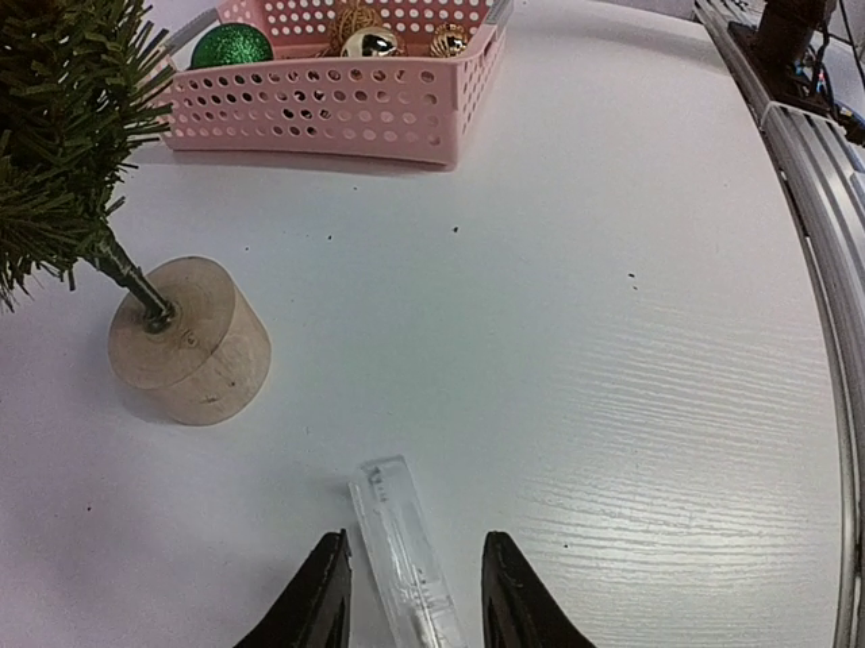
| fingertips → the green glitter ball at (x=235, y=43) | 40.6 centimeters |
| the gold ball at (x=373, y=41) vertical displacement from fingertip boresight, wrist camera | 15.0 centimeters up |
| the gold ball at (x=373, y=41) depth from viewpoint | 32.6 centimeters |
| the gold ball at (x=373, y=41) left/right of gripper | left |
